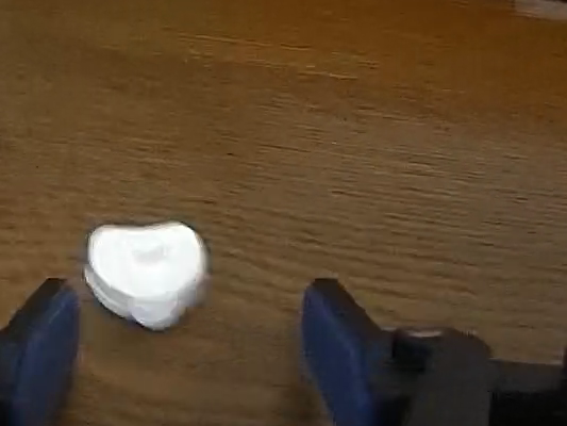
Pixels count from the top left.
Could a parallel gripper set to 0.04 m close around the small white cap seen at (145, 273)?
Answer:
Yes
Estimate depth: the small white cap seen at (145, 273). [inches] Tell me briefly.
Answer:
The distance from the camera to the small white cap seen at (145, 273) is 6.9 in.
